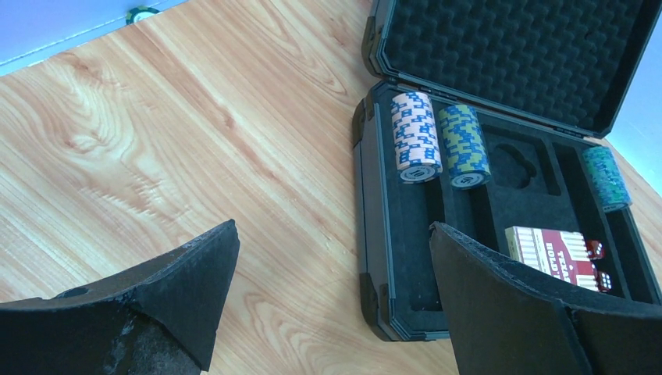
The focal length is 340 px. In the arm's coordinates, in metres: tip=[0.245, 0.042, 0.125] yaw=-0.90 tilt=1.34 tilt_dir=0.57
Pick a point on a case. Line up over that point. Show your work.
Case: pixel (532, 60)
Where the gripper would land: (271, 275)
Gap right in the picture: about 0.252 m
Gap up in the picture: about 0.242 m
Picture right, in the arm's axes = (cos(yaw), sin(yaw)) = (cos(-0.90), sin(-0.90)) = (0.622, -0.783)
Picture up, in the arm's axes = (-sin(yaw), cos(yaw)) = (0.783, 0.622)
Move = gap right * picture right + gap up * picture up = 0.252 * (0.622, -0.783) + 0.242 * (0.783, 0.622) = (0.346, -0.047) m
New position = tip + move = (0.245, 0.042) + (0.346, -0.047) = (0.591, -0.005) m
Length of the move = sqrt(0.346^2 + (-0.047)^2) = 0.349 m
Lined up before moving (within 0.02 m)? 0.349 >= 0.02, so no
